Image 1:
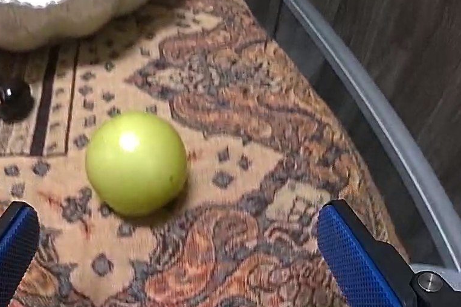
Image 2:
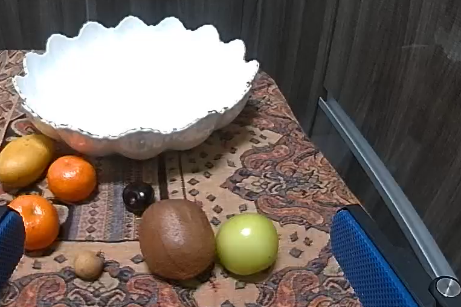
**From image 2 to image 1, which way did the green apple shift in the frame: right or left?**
Left.

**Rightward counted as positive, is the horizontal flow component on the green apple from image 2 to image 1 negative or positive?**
Negative.

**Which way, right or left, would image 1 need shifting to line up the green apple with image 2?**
Right.

